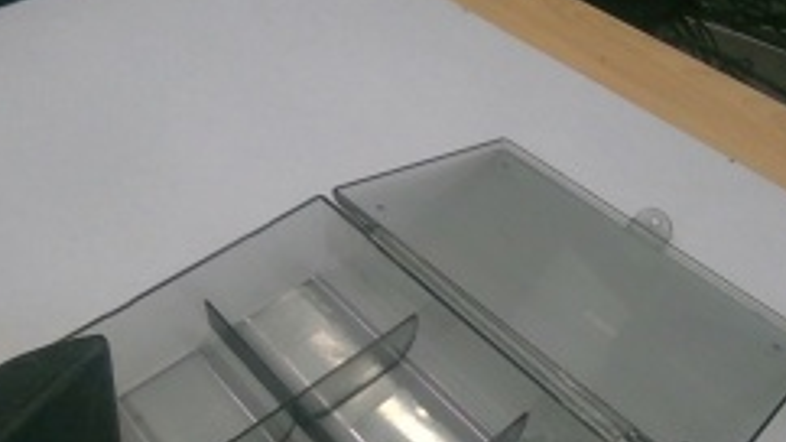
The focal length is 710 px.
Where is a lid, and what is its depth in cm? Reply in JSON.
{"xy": [660, 352], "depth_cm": 29.9}
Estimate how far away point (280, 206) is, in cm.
35.4
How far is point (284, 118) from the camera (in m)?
0.40
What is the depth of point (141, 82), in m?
0.42
